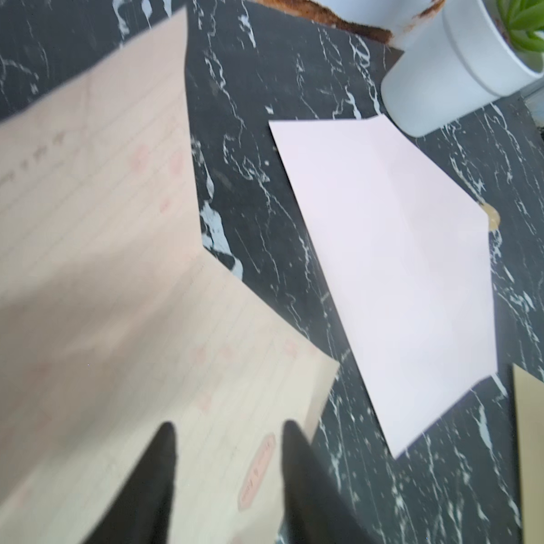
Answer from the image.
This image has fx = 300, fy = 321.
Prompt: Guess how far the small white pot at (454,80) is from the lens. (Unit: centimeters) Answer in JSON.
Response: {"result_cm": 23.4}

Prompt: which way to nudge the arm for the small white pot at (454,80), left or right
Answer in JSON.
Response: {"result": "right"}

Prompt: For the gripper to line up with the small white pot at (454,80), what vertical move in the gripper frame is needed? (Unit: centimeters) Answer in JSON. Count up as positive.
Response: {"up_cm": 10.1}

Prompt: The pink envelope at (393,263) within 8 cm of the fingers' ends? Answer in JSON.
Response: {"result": false}

